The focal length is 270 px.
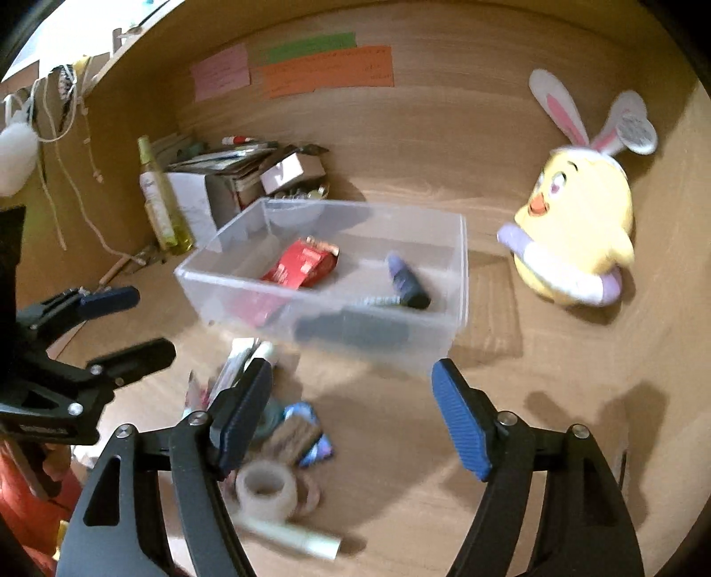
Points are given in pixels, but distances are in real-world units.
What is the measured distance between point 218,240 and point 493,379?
12.03 inches

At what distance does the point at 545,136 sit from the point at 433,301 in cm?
27.1

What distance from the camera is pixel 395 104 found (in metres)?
0.302

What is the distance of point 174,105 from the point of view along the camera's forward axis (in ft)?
1.292

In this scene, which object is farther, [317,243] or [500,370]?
[317,243]

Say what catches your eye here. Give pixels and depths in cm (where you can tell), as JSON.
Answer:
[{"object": "yellow-green bottle", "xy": [160, 200], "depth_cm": 34.0}, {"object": "clear plastic bin", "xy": [460, 266]}, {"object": "white tube", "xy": [293, 537]}, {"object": "red packet", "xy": [302, 266], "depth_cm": 30.4}, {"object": "dark green bottle", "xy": [351, 329], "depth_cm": 20.1}, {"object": "tape roll", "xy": [265, 488], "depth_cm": 14.2}]

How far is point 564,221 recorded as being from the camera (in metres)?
0.191

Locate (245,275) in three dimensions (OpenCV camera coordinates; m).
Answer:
(-0.130, -0.024, 0.324)

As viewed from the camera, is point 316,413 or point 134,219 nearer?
point 316,413

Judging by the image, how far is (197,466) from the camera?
5.1 cm

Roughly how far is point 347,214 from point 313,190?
101mm

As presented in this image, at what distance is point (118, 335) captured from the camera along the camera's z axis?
0.274 metres

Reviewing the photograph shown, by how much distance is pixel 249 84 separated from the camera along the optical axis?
0.336 m

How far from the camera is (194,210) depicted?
362 millimetres

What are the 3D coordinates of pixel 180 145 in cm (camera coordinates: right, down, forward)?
(-33.7, -29.7, 40.9)

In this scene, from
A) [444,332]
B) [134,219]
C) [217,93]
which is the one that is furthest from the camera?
[134,219]

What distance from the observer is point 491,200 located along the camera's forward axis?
338 millimetres

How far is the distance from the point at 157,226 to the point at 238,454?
1.515 feet
